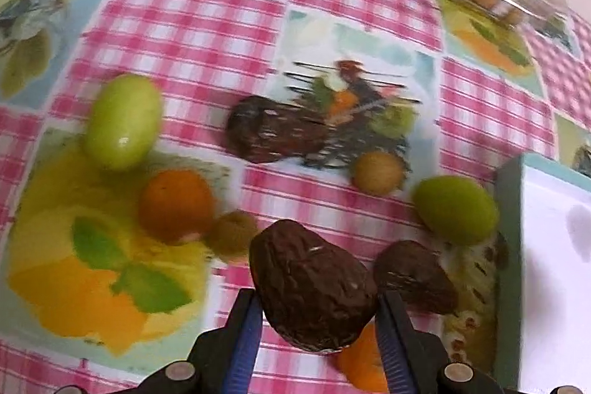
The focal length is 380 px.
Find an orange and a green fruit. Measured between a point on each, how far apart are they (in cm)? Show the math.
Orange: pixel (177, 200), depth: about 16.3 cm
Green fruit: pixel (454, 208), depth: about 20.2 cm
Offset across the image: about 13.9 cm
Depth offset = 20.2 - 16.3 = 3.9 cm
Total distance = sqrt(offset across the image^2 + depth offset^2) = sqrt(13.9^2 + 3.9^2) = 14.4 cm
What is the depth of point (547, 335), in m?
0.23
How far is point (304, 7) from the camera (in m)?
0.25
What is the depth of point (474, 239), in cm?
20.6
